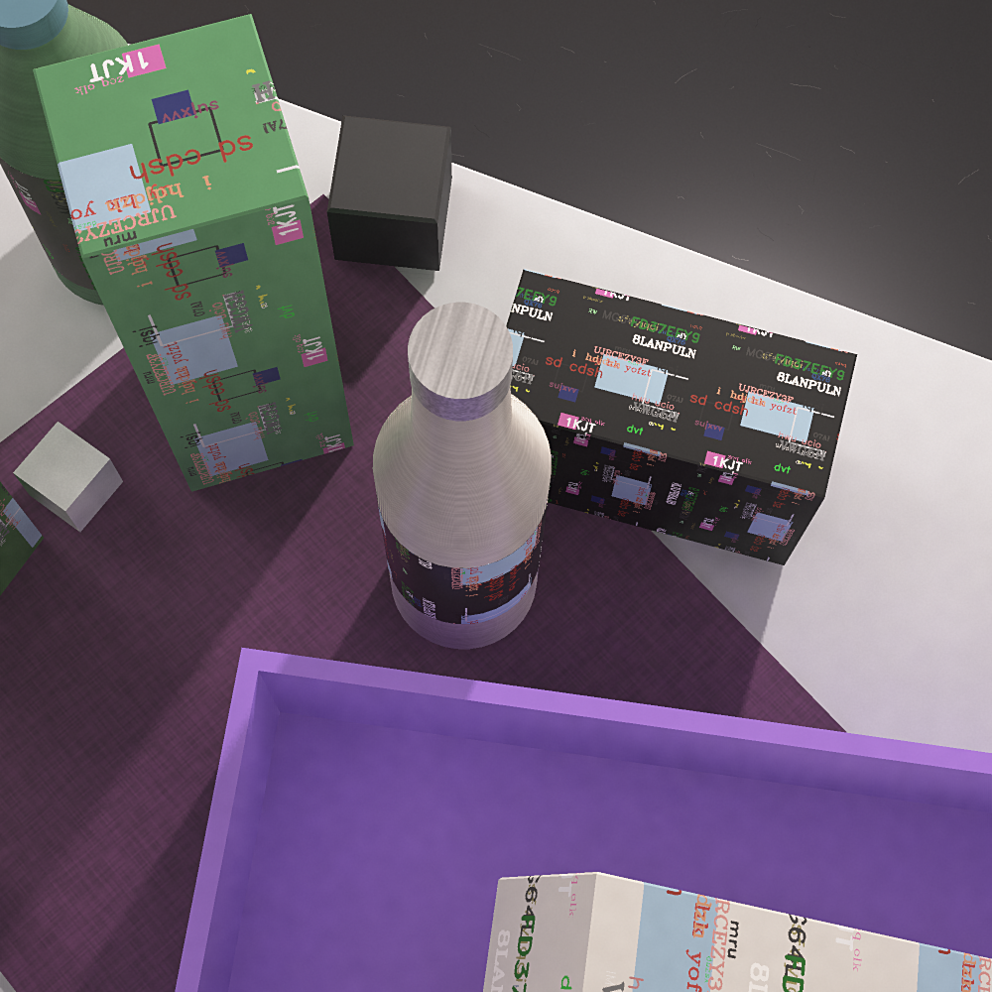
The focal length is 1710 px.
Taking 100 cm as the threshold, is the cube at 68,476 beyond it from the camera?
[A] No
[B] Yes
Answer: A
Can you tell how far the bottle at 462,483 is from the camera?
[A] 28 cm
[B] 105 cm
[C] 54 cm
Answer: C
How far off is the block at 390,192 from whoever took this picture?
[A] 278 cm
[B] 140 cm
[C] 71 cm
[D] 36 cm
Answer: C
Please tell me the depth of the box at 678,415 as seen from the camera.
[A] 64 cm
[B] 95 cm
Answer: A
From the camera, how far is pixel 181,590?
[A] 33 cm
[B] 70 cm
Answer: B
